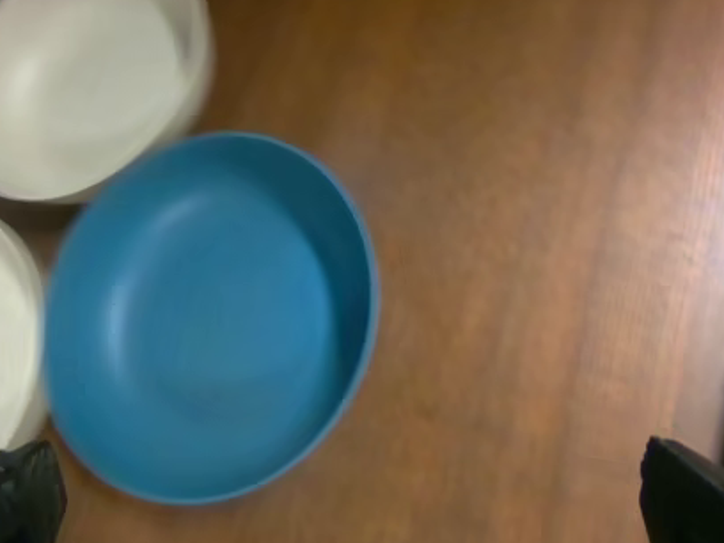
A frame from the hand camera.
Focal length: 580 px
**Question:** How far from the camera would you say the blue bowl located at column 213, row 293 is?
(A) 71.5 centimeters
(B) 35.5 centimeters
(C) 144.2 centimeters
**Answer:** B

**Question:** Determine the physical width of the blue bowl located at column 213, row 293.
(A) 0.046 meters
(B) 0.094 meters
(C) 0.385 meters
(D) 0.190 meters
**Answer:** D

